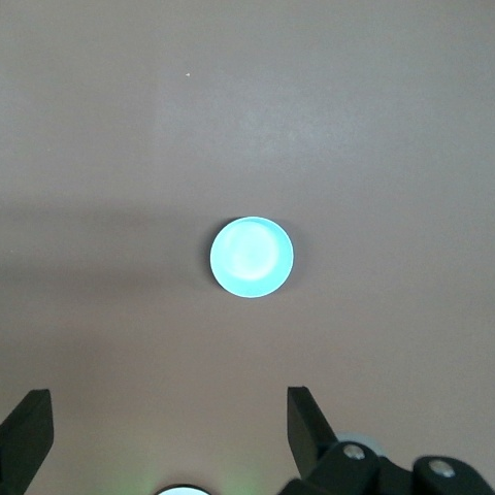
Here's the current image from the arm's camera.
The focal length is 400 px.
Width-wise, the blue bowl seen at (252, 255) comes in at 12.1 cm.
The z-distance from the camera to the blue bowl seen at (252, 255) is 60.7 cm.
